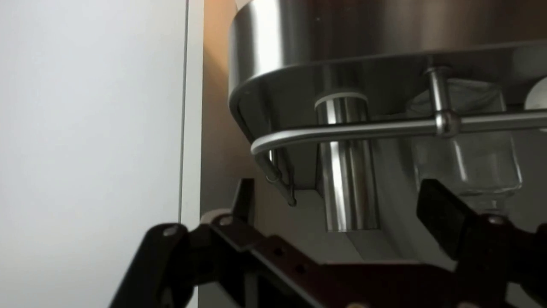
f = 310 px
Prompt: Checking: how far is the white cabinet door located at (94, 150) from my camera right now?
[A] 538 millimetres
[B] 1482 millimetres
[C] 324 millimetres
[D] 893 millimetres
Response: C

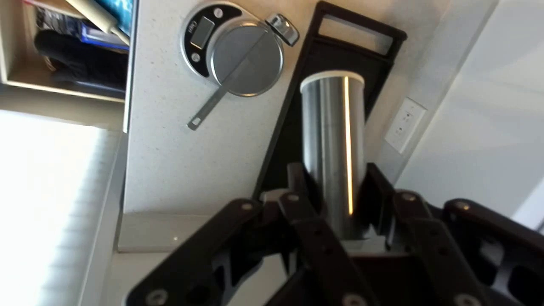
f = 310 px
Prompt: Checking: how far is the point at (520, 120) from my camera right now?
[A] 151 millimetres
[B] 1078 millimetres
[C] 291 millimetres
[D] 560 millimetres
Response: D

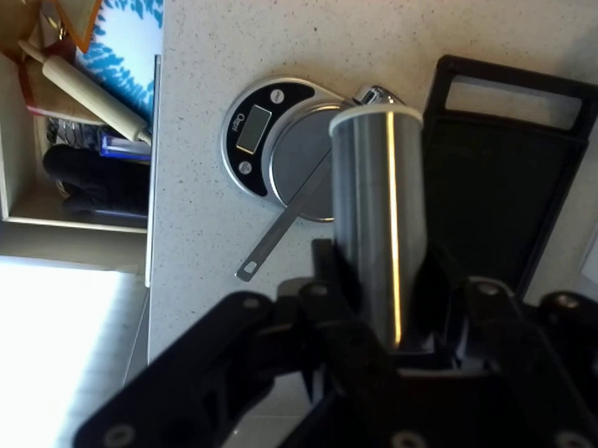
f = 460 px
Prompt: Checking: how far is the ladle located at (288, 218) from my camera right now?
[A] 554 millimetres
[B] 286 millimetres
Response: A

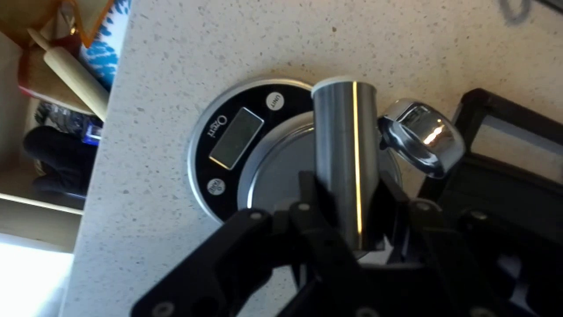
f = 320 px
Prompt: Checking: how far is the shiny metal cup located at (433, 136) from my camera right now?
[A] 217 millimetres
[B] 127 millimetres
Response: A

